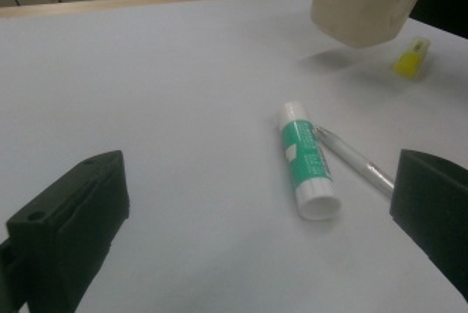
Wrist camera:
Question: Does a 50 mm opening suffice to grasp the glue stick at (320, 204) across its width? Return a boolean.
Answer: True

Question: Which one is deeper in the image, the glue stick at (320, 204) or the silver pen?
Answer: silver pen

